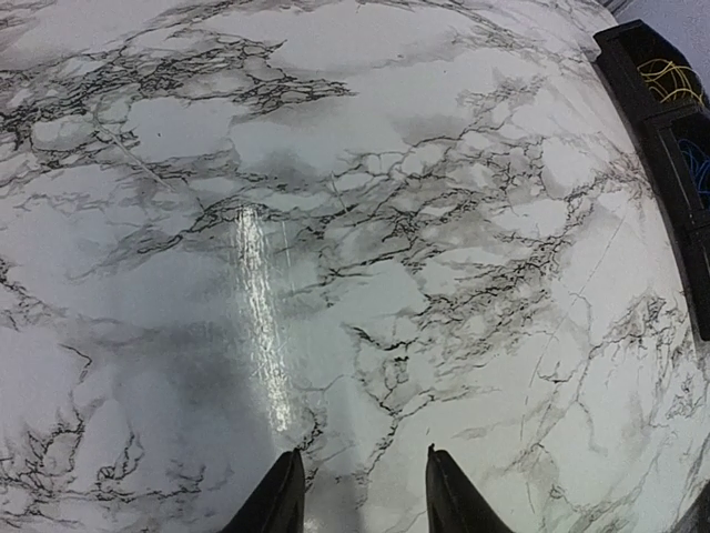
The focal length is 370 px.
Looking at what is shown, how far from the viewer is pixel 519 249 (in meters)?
0.209

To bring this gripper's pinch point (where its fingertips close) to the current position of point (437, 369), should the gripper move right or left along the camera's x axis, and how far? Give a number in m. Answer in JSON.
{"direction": "right", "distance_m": 0.035}

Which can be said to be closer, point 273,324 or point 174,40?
point 273,324

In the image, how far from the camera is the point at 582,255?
0.227m

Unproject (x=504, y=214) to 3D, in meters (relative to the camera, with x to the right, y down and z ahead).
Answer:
(0.085, -0.035, 0.212)

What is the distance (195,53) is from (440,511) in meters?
0.238

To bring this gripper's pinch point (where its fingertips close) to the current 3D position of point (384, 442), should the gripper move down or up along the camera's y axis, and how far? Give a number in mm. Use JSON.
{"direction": "down", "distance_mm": 22}

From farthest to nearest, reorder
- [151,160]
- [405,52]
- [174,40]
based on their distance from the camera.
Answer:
1. [405,52]
2. [174,40]
3. [151,160]

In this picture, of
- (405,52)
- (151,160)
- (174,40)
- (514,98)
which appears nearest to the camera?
(151,160)

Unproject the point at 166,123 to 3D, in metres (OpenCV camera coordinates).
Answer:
(-0.098, -0.076, 0.161)

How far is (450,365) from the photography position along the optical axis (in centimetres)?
17.5

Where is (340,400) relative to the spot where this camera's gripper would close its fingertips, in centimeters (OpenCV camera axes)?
(-1.0, 0.1, 6.1)

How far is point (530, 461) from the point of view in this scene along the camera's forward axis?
0.175 metres

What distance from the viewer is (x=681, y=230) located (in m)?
0.280

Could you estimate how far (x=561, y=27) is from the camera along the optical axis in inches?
13.25

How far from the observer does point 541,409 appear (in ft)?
0.609

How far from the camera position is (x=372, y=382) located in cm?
16.1

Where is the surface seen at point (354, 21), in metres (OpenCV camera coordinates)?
(-0.005, -0.175, 0.220)

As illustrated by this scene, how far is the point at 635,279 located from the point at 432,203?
19.2cm

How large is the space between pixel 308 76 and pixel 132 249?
135 mm

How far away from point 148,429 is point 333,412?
0.079m

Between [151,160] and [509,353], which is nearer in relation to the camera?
[151,160]

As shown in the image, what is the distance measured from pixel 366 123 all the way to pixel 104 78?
0.154 meters

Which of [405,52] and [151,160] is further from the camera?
[405,52]

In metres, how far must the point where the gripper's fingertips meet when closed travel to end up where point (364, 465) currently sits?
0.064

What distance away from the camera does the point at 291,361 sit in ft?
0.501

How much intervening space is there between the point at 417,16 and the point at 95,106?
9.29 inches
